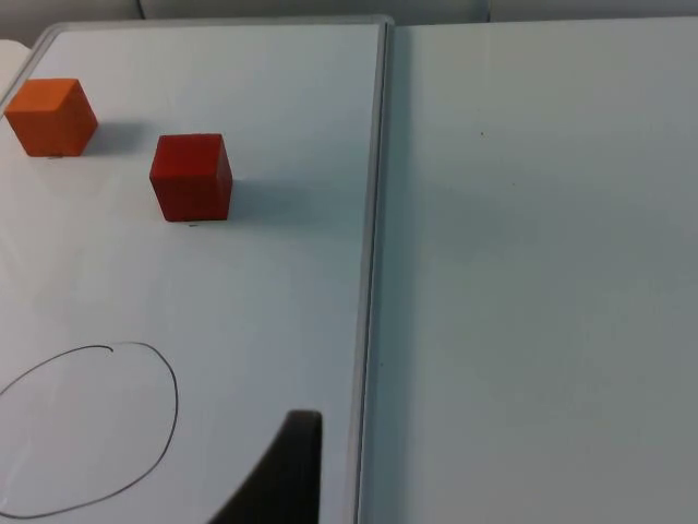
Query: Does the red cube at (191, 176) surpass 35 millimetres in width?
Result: Yes.
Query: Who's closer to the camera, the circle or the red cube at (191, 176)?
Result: The circle.
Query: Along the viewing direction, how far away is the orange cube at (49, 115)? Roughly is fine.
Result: 576 millimetres.
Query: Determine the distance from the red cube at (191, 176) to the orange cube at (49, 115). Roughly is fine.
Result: 168 millimetres.
